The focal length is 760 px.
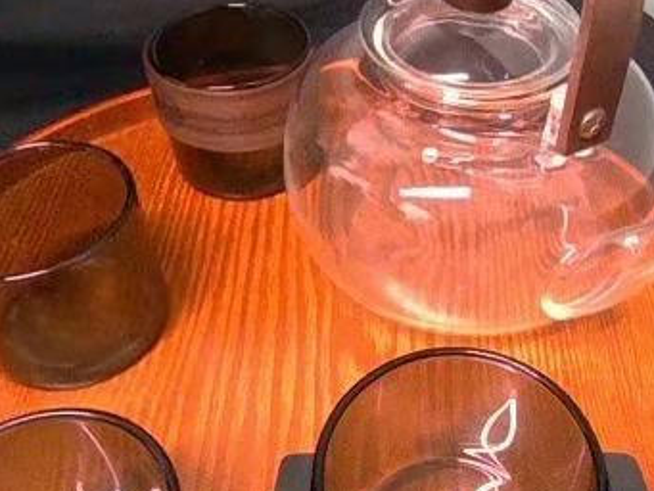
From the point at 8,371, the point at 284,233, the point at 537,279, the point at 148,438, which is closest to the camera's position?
the point at 148,438

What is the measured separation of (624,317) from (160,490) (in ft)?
0.585

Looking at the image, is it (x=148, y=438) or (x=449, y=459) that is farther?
(x=449, y=459)

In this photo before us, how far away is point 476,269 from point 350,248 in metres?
0.047

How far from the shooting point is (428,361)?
7.53 inches

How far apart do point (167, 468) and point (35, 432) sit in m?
0.039

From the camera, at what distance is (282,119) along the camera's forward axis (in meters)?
0.310

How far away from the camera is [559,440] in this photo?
183 millimetres

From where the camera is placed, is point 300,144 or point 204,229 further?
point 204,229

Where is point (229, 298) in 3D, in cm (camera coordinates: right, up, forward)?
(-3.7, -2.1, 30.2)

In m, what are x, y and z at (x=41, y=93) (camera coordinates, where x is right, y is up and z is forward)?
(-0.149, 0.080, 0.421)

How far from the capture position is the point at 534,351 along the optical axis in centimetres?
27.0

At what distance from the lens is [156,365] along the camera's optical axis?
0.282m

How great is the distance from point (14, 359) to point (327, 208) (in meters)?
0.115

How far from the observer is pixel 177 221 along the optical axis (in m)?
0.336

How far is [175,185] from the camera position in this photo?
0.353m

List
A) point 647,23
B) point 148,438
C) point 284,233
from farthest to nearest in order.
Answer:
1. point 647,23
2. point 284,233
3. point 148,438

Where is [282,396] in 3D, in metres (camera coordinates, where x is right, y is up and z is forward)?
(-0.015, -0.053, 0.268)

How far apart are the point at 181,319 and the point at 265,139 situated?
80mm

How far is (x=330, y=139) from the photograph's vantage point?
0.264 metres

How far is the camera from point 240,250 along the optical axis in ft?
1.051

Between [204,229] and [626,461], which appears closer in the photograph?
[626,461]

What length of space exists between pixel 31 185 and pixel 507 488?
19.9 cm
